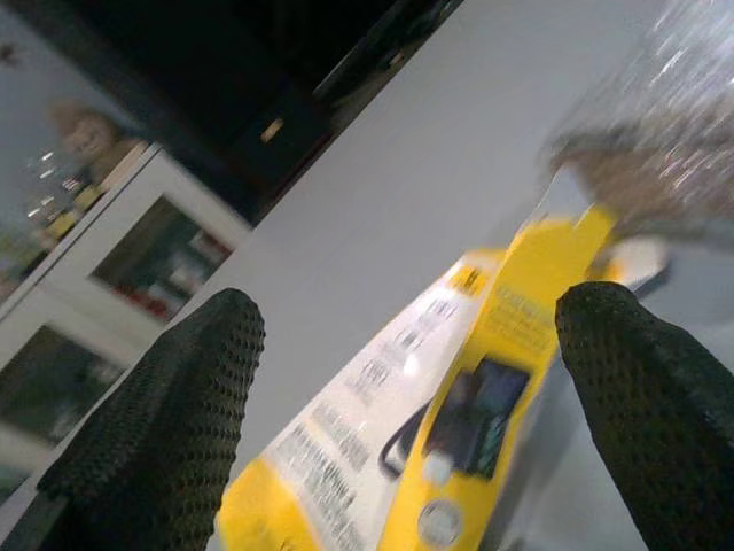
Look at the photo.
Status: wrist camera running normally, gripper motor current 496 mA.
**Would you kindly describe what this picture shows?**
A tilted view between two dark, textured gripper fingers shows a yellow and white printed box and a clear plastic bag on a pale surface, with white cabinets and a stuffed toy blurred in the background.

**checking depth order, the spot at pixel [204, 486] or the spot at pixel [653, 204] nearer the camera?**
The spot at pixel [204, 486], by the look of it.

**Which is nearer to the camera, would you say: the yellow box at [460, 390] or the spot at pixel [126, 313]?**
Pretty sure it's the yellow box at [460, 390].

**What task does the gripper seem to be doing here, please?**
The gripper seems to be reaching for a yellow and white box to pick it up.

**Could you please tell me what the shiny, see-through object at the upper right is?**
It looks like a clear plastic bag with something brownish inside.

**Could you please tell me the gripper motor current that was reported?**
The reported gripper motor current is 496 mA.

